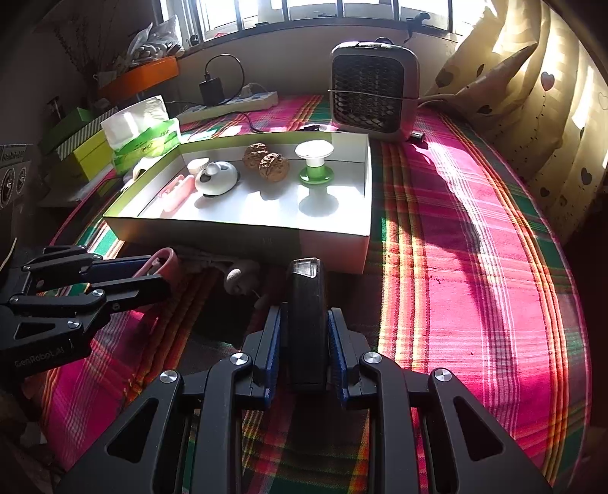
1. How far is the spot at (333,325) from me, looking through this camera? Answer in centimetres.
10.2 centimetres.
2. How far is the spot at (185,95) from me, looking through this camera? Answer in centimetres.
56.3 centimetres.
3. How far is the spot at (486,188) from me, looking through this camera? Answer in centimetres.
19.8 centimetres.
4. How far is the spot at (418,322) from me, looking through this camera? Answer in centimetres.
12.2 centimetres.
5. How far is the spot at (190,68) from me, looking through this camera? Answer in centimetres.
49.2 centimetres.
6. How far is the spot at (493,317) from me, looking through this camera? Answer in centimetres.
11.3 centimetres.
